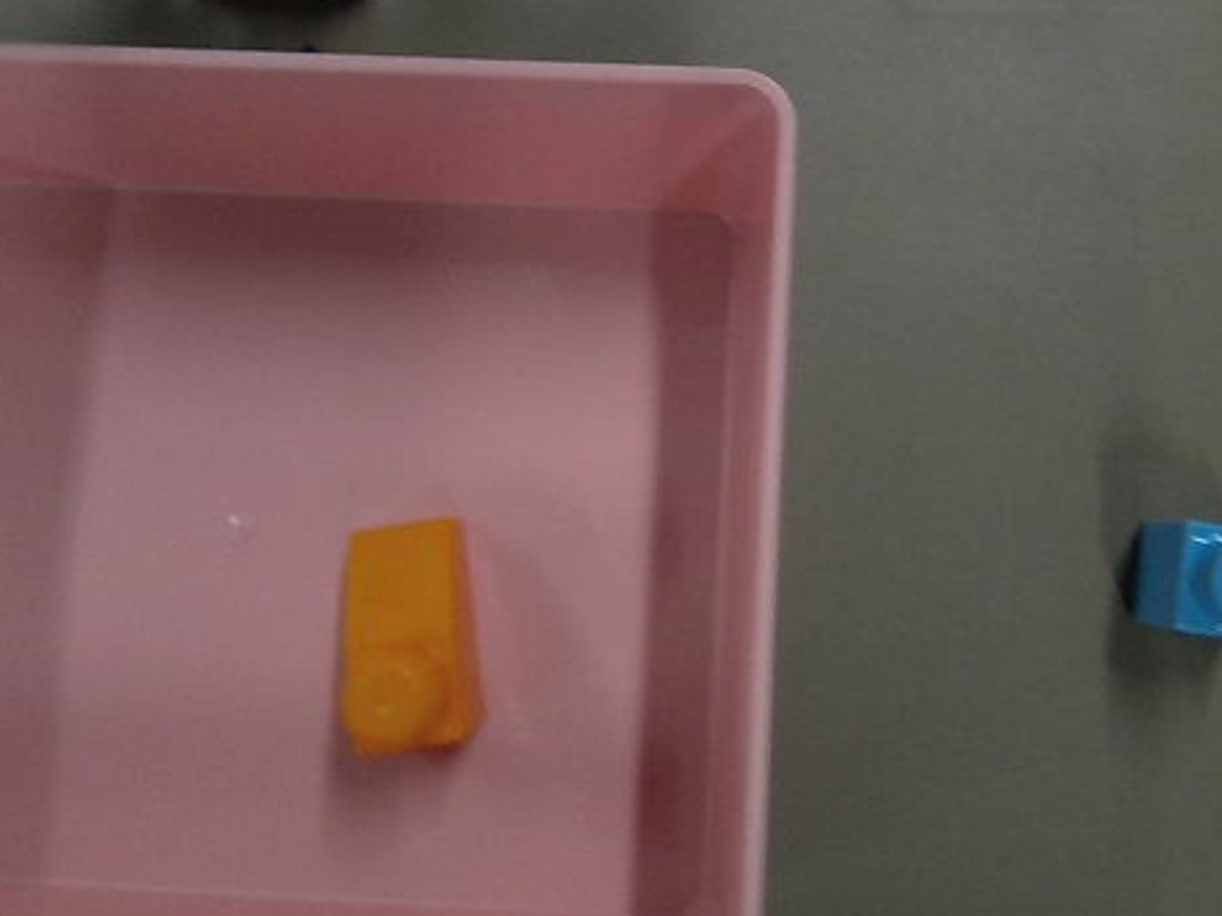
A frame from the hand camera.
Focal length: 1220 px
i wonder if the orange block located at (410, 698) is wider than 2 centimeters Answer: yes
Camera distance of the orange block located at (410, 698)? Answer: It's roughly 324 millimeters from the lens.
